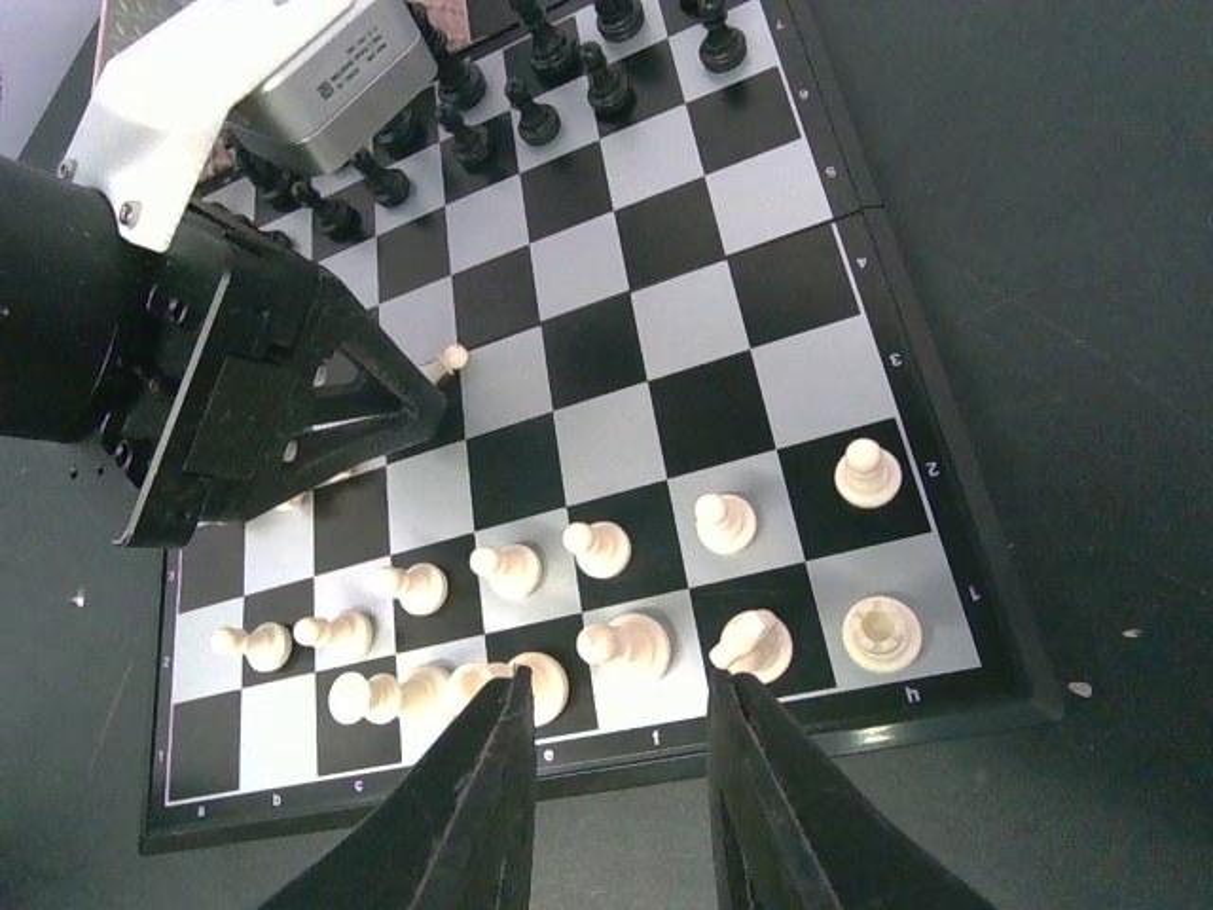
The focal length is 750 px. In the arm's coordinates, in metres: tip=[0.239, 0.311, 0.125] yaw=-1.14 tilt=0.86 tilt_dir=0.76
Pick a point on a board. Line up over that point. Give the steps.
Board: at (671, 285)
Going straight down, the gripper lands at: (760, 718)
Offset right in the picture: about -0.018 m
Offset up in the picture: about 0.127 m
Picture right, in the arm's axes = (cos(yaw), sin(yaw)) = (cos(-1.14), sin(-1.14)) = (0.418, -0.909)
Picture up, in the arm's axes = (-sin(yaw), cos(yaw)) = (0.909, 0.418)
Move = offset right * picture right + offset up * picture up = -0.018 * (0.418, -0.909) + 0.127 * (0.909, 0.418) = (0.108, 0.069) m
Goal = tip + move = (0.239, 0.311) + (0.108, 0.069) = (0.347, 0.380) m
Length of the move = sqrt(0.108^2 + 0.069^2) = 0.128 m
Already lined up (within 0.02 m)? 0.128 >= 0.02, so no
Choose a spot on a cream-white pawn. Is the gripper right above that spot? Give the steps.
Cream-white pawn: at (755, 639)
Going straight down, the gripper lands at: (760, 718)
Offset right in the picture: about 0.003 m
Offset up in the picture: about 0.018 m
Picture right, in the arm's axes = (cos(yaw), sin(yaw)) = (cos(-1.14), sin(-1.14)) = (0.418, -0.909)
Picture up, in the arm's axes = (-sin(yaw), cos(yaw)) = (0.909, 0.418)
Move = offset right * picture right + offset up * picture up = 0.003 * (0.418, -0.909) + 0.018 * (0.909, 0.418) = (0.018, 0.005) m
Goal = tip + move = (0.239, 0.311) + (0.018, 0.005) = (0.257, 0.316) m
Length of the move = sqrt(0.018^2 + 0.005^2) = 0.019 m
Lined up (within 0.02 m)? 0.019 < 0.02, so yes
